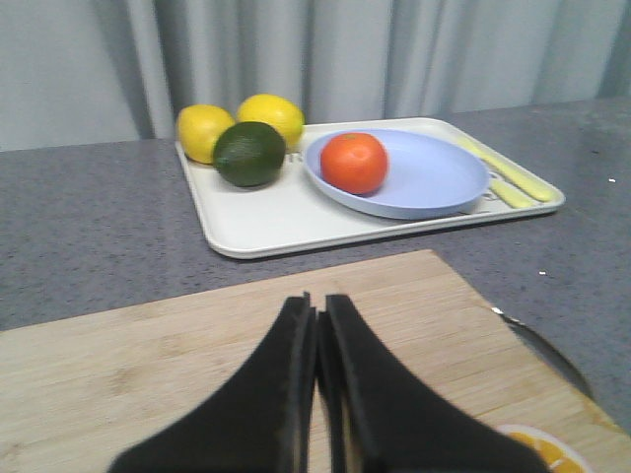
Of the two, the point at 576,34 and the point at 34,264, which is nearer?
the point at 34,264

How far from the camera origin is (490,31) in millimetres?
780

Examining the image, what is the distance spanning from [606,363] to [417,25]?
1.705ft

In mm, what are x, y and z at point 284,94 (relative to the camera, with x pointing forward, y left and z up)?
(662, 44, 165)

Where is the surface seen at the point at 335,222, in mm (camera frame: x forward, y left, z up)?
(462, -18, -7)

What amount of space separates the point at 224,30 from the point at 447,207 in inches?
14.46

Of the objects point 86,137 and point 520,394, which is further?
point 86,137

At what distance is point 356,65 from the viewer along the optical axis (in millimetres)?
688

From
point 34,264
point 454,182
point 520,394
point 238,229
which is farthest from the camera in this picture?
point 454,182

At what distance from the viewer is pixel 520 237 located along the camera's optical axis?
0.464 meters

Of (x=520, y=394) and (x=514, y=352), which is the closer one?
(x=520, y=394)

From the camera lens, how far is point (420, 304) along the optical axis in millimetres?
346

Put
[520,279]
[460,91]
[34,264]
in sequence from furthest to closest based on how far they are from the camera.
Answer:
[460,91], [520,279], [34,264]

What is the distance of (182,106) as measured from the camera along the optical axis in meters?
0.644

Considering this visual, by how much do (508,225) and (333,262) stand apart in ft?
0.634

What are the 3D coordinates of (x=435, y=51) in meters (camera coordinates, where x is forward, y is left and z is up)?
(0.734, -0.179, 0.246)

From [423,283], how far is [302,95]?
1.351 ft

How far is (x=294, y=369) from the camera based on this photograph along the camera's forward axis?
83 mm

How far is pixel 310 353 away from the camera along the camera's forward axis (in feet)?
0.336

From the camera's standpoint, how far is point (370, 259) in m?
0.390

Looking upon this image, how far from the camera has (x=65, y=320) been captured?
308 millimetres

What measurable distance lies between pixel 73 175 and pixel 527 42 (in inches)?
28.00

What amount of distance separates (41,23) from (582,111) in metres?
0.812
